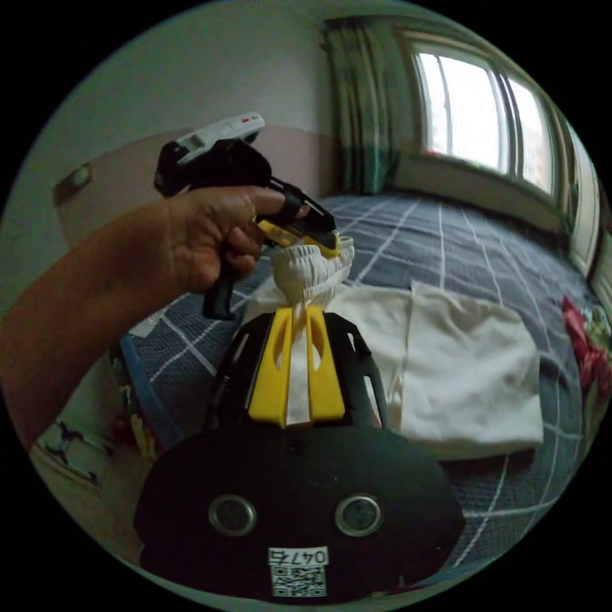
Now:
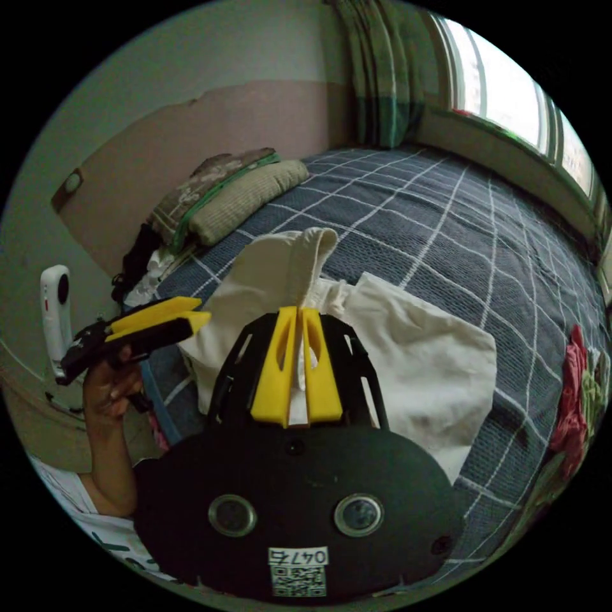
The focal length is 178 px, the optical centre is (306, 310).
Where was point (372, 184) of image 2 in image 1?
[374, 221]
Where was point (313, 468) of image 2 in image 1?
on the gripper
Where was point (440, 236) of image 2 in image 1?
[447, 255]
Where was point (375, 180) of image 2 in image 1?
[374, 218]
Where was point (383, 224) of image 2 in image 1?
[401, 249]
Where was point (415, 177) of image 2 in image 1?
[405, 214]
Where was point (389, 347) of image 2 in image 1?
[459, 334]
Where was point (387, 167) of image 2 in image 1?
[380, 208]
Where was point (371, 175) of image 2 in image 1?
[370, 214]
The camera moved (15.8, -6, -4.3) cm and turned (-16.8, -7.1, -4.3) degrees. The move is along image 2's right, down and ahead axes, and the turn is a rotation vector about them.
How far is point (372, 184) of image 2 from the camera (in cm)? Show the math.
Same point in image 1: (374, 221)
Lens distortion: too large to triangulate
Depth ≈ 56.0 cm
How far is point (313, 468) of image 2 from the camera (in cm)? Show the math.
Same point in image 1: it moves with the camera, so can't triangulate
Depth ≈ 3.9 cm
